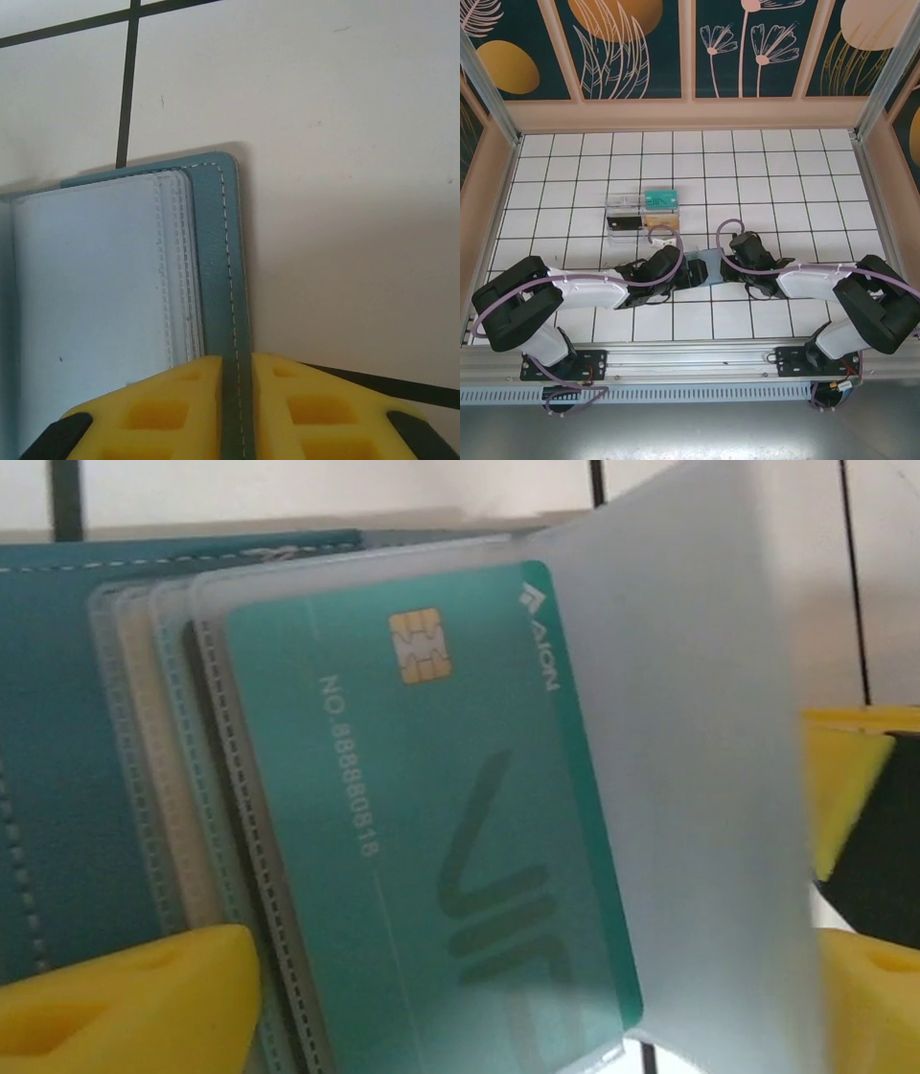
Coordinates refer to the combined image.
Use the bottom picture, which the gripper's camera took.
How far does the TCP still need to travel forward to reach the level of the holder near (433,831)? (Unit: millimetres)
20 mm.

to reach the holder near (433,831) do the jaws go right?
No.

